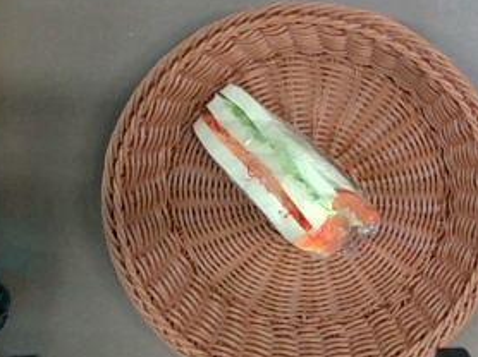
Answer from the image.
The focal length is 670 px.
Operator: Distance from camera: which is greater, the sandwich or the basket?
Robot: the basket
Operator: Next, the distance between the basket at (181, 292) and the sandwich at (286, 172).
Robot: around 15.8 centimeters
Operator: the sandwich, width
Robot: around 5.4 centimeters
